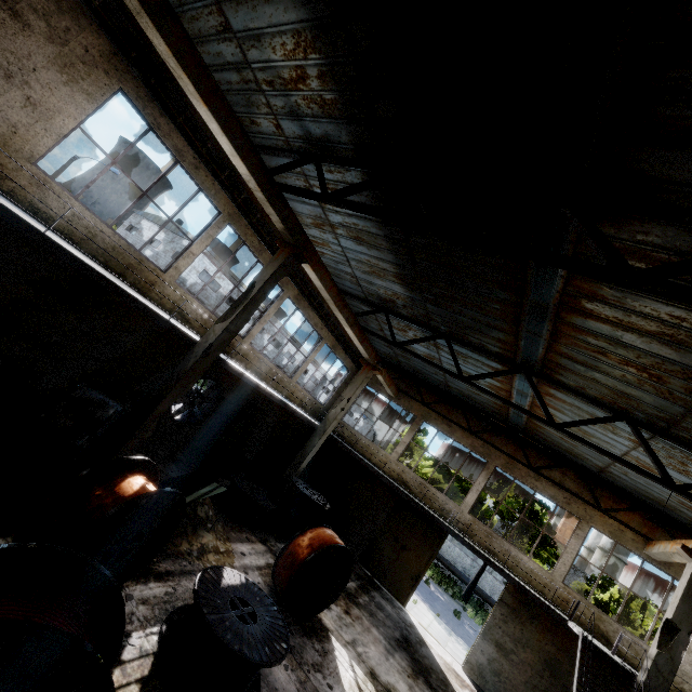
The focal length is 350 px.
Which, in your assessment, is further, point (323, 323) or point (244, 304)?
point (323, 323)

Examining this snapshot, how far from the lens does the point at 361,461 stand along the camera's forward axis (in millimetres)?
16484

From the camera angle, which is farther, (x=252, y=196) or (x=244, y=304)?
(x=252, y=196)

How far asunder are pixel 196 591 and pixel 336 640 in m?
5.63

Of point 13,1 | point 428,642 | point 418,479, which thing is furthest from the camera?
point 418,479

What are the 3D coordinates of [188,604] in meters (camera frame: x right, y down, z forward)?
(-3.06, 5.04, 6.73)

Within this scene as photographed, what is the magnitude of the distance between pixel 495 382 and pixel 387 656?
987 cm

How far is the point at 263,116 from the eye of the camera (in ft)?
29.0

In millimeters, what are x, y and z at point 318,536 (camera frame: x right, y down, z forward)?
(-746, 5167, 9367)

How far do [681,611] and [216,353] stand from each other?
1445 centimetres

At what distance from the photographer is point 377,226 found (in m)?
9.84

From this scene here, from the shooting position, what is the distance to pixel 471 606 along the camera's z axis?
2831 cm

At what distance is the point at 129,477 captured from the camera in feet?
18.4

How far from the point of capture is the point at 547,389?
38.3 feet

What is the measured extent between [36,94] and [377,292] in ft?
34.4

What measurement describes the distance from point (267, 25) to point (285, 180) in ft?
14.4

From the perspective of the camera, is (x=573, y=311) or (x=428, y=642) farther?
(x=428, y=642)

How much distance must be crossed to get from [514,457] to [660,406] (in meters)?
8.74

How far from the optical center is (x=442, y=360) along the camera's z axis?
1551 cm

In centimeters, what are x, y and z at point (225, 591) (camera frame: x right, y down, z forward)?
(-223, 454, 639)

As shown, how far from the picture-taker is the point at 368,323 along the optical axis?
1761 centimetres

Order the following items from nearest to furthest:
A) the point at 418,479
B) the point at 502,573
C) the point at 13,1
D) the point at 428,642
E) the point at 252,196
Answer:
the point at 13,1 < the point at 252,196 < the point at 502,573 < the point at 428,642 < the point at 418,479

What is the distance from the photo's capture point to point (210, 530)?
372 inches
